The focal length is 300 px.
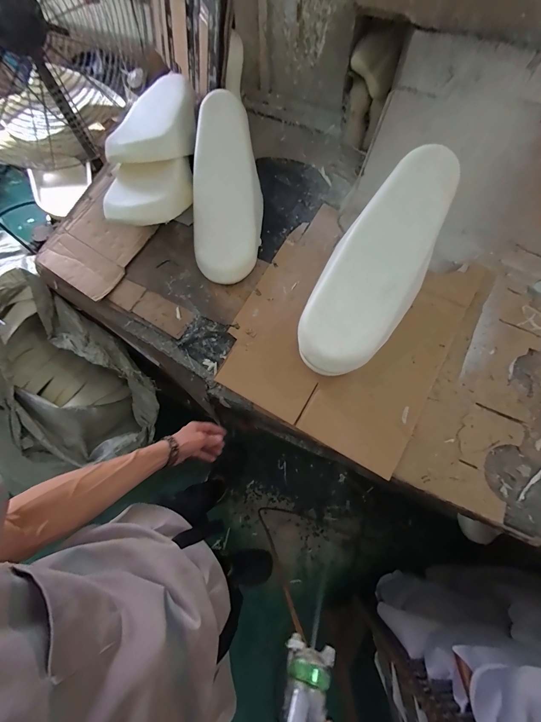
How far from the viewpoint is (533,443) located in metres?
0.730

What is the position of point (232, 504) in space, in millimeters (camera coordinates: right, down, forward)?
(-167, 635, 1341)

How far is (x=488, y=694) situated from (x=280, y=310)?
91.4cm

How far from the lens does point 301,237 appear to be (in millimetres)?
872

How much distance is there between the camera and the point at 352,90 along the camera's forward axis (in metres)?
0.863

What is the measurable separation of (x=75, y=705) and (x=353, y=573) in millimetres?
1286

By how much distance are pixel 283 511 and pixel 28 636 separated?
1233 mm

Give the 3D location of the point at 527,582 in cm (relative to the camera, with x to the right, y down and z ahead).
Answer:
(81.3, 70.1, 95.8)

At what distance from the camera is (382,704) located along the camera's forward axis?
117.6 cm

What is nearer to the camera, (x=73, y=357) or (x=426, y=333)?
(x=426, y=333)

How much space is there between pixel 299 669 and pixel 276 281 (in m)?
0.761

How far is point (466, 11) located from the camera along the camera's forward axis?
1.978 feet

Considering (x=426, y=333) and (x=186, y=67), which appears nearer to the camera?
(x=426, y=333)

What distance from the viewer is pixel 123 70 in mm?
1237

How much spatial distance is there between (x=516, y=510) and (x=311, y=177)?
3.365 feet

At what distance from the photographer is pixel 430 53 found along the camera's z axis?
0.662m

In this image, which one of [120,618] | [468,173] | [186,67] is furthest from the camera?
[186,67]

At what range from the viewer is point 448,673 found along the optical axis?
701 millimetres

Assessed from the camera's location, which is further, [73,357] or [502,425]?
[73,357]

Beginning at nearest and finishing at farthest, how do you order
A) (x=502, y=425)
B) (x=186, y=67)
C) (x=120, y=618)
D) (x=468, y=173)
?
(x=120, y=618)
(x=502, y=425)
(x=468, y=173)
(x=186, y=67)

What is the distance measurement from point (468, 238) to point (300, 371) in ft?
2.041

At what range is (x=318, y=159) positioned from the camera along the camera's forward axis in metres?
0.942

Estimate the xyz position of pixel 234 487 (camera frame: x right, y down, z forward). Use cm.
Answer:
(-16.3, 56.8, 135.7)
